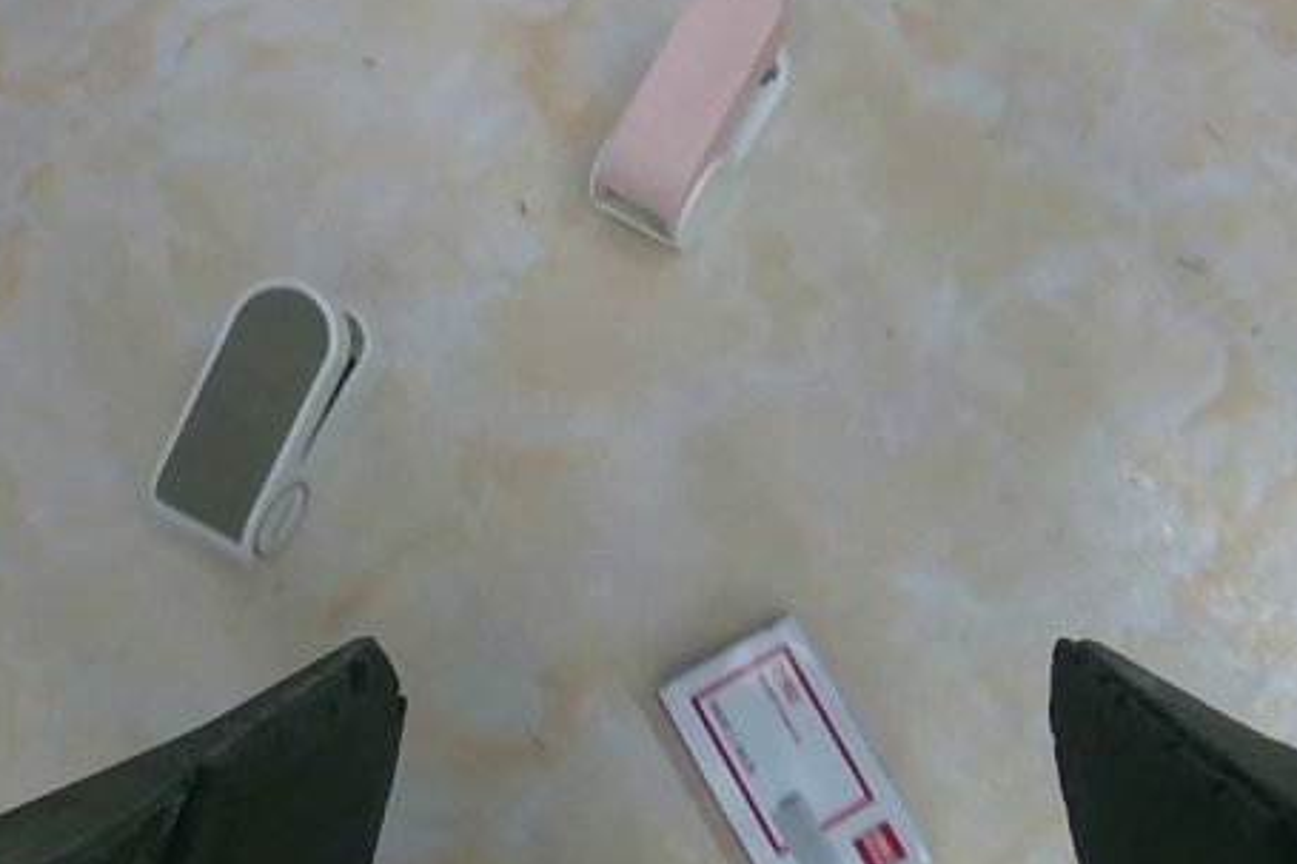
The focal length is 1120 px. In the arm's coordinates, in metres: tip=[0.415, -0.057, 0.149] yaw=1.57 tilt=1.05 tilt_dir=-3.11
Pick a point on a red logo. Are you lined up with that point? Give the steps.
Red logo: pixel (879, 848)
Going straight down, the gripper lands at: (761, 698)
Offset right in the picture: about 0.027 m
Offset up in the picture: about -0.035 m
Picture right, in the arm's axes = (cos(yaw), sin(yaw)) = (cos(1.57), sin(1.57)) = (0.001, 1.000)
Picture up, in the arm's axes = (-sin(yaw), cos(yaw)) = (-1.000, 0.001)
Move = offset right * picture right + offset up * picture up = 0.027 * (0.001, 1.000) + (-0.035) * (-1.000, 0.001) = (0.035, 0.027) m
Goal = tip + move = (0.415, -0.057) + (0.035, 0.027) = (0.450, -0.030) m
Distance to move = sqrt(0.035^2 + 0.027^2) = 0.044 m
Lined up (within 0.02 m)? 0.044 >= 0.02, so no
